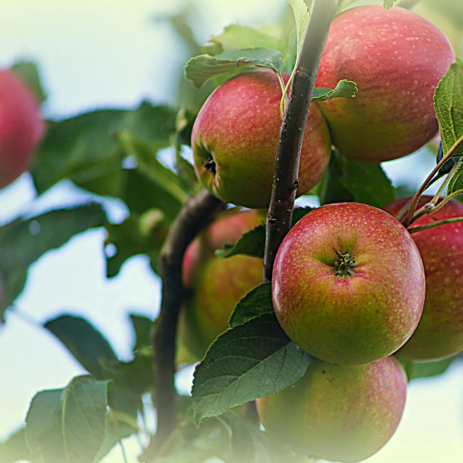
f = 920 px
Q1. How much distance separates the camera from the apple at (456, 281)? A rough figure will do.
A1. About 0.44 meters.

